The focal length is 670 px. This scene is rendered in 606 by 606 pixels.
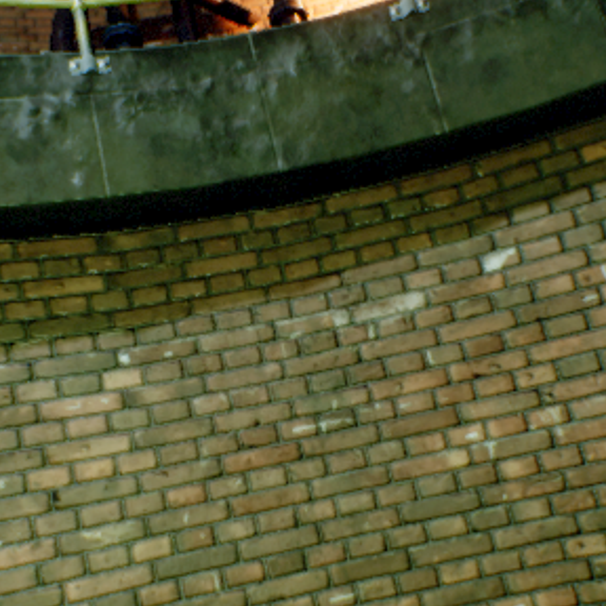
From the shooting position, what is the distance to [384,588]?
280cm

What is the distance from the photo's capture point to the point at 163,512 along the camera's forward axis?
109 inches

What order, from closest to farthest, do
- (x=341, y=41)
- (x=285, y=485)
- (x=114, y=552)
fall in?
1. (x=114, y=552)
2. (x=285, y=485)
3. (x=341, y=41)

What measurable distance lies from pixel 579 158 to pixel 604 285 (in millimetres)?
592

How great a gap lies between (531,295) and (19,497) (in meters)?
2.35

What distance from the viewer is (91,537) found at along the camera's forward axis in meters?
2.65

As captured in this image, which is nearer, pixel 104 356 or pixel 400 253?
pixel 104 356

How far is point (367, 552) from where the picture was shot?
2.84 meters

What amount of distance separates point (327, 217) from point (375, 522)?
142 centimetres

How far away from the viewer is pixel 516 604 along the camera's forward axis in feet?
9.06

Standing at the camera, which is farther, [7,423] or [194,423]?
[194,423]

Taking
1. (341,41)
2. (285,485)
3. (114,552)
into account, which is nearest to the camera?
(114,552)

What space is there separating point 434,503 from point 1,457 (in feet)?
5.99

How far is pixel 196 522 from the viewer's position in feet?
9.12

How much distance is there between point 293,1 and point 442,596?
5699 mm

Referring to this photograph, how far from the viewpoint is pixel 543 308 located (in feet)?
9.98

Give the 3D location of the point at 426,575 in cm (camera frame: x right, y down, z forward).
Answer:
(52, 117, 281)

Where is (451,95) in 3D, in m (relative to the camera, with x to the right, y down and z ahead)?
(0.63, -0.87, 2.99)

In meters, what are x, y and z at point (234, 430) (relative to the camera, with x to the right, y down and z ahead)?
(-0.31, 0.57, 2.92)

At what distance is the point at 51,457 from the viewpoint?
2.70m

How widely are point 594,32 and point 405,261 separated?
1.20 metres

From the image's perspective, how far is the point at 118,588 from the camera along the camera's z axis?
2.61m
